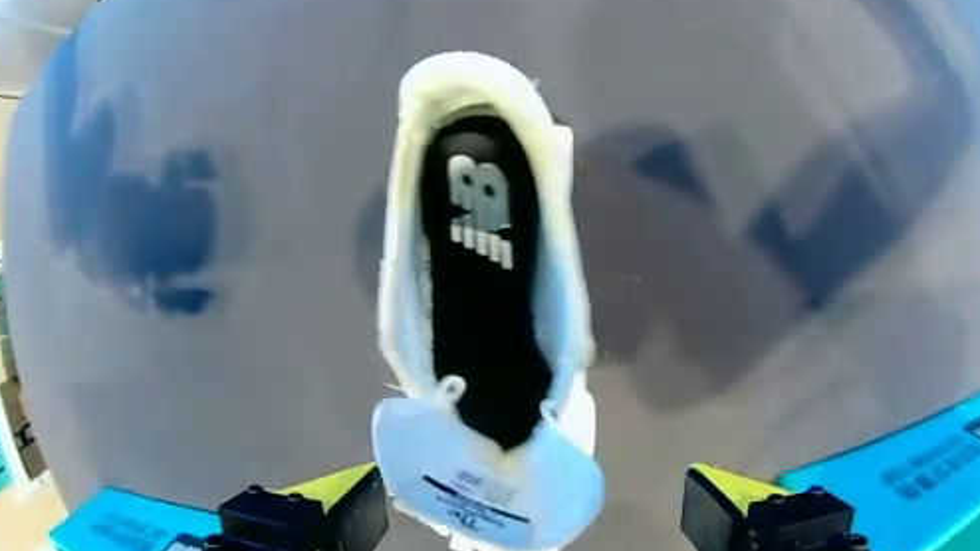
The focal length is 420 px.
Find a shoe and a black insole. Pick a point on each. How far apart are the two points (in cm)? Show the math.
Shoe: at (477, 302), depth: about 21.5 cm
Black insole: at (477, 193), depth: about 20.3 cm
Difference across the image: about 5.5 cm
Depth difference = 21.5 - 20.3 = 1.2 cm
Distance = sqrt(difference across the image^2 + depth difference^2) = sqrt(5.5^2 + 1.2^2) = 5.6 cm
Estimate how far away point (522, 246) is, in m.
0.210
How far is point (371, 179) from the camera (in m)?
0.242
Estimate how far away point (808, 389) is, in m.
0.274
